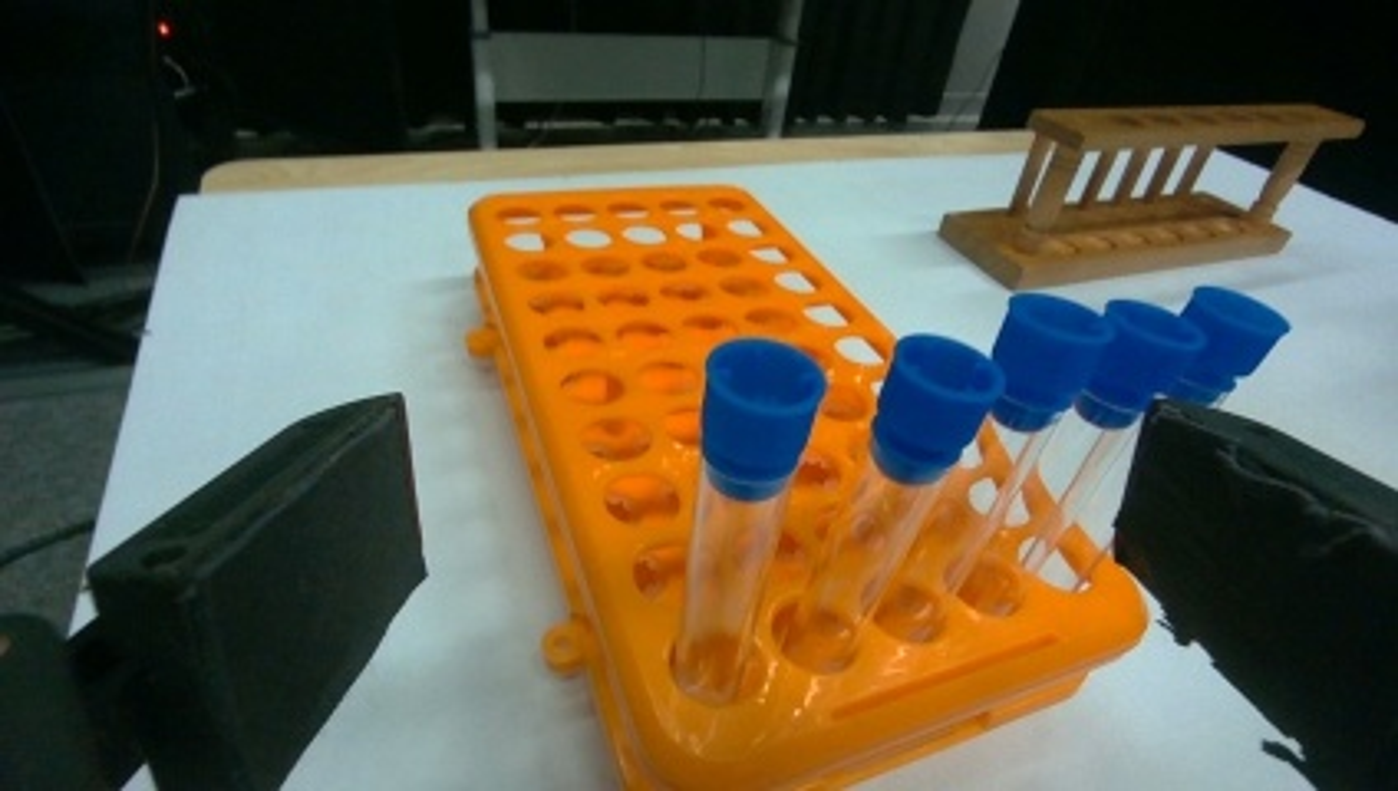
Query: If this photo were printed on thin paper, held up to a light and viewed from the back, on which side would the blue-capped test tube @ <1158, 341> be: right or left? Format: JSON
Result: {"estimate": "left"}
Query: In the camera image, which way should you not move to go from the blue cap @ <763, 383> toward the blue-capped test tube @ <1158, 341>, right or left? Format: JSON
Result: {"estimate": "left"}
